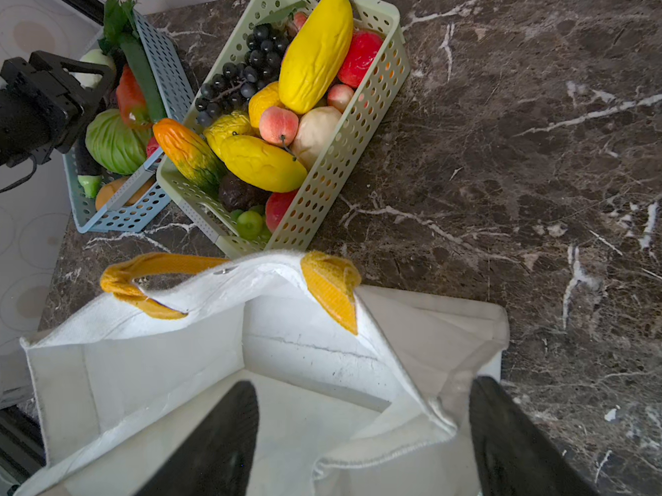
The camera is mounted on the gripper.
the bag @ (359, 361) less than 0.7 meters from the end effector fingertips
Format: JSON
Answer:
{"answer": true}
